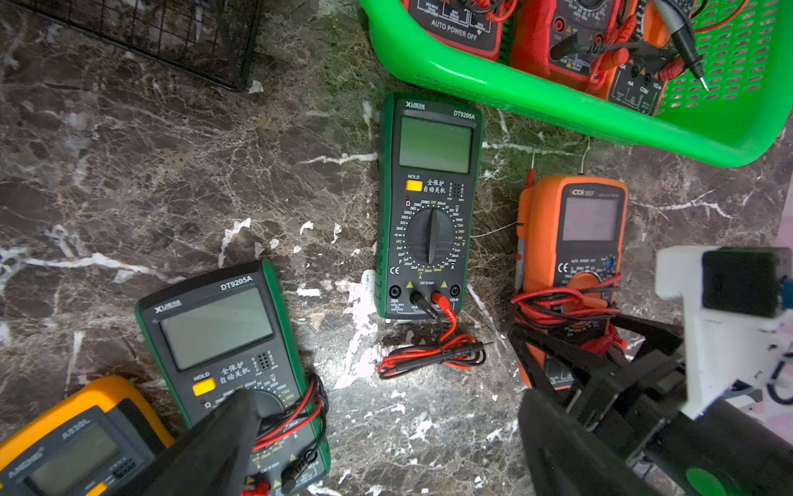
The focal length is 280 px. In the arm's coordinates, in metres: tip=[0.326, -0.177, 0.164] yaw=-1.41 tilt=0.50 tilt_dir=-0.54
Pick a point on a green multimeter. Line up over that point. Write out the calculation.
Green multimeter: pixel (216, 329)
Spot straight below the gripper: (328, 294)
Gap right in the image ≈ -0.080 m
Gap up in the image ≈ -0.010 m
Image right, in the arm's axes = (cos(yaw), sin(yaw)) = (cos(-1.41), sin(-1.41)) = (0.160, -0.987)
Image up, in the arm's axes = (-sin(yaw), cos(yaw)) = (0.987, 0.160)
Move = gap right * image right + gap up * image up = -0.080 * (0.160, -0.987) + (-0.010) * (0.987, 0.160) = (-0.023, 0.077) m
Target = tip + move = (0.326, -0.177) + (-0.023, 0.077) = (0.303, -0.100) m
Length of the move = sqrt((-0.023)^2 + 0.077^2) = 0.080 m
Lined up before moving (within 0.02 m)? 0.080 >= 0.02, so no
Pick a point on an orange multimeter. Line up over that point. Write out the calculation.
Orange multimeter: pixel (571, 209)
Spot straight below the gripper: (328, 294)
Gap right in the image ≈ 0.184 m
Gap up in the image ≈ 0.067 m
Image right, in the arm's axes = (cos(yaw), sin(yaw)) = (cos(-1.41), sin(-1.41)) = (0.160, -0.987)
Image up, in the arm's axes = (-sin(yaw), cos(yaw)) = (0.987, 0.160)
Move = gap right * image right + gap up * image up = 0.184 * (0.160, -0.987) + 0.067 * (0.987, 0.160) = (0.096, -0.171) m
Target = tip + move = (0.326, -0.177) + (0.096, -0.171) = (0.422, -0.348) m
Length of the move = sqrt(0.096^2 + (-0.171)^2) = 0.196 m
Lined up before moving (within 0.02 m)? 0.196 >= 0.02, so no
